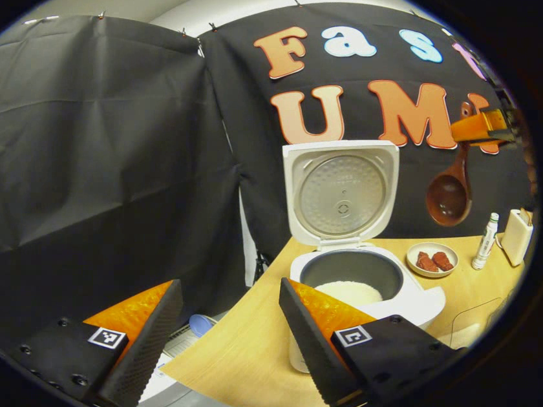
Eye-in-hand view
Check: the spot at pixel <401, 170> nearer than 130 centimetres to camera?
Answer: Yes.
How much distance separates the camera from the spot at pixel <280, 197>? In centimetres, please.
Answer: 110.4 centimetres.
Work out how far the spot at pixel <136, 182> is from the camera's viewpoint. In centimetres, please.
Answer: 56.8 centimetres.
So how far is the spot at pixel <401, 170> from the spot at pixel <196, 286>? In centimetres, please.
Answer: 109.2 centimetres.
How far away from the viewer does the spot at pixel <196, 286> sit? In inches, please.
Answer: 34.9 inches.
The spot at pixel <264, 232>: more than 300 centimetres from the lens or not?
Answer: No.
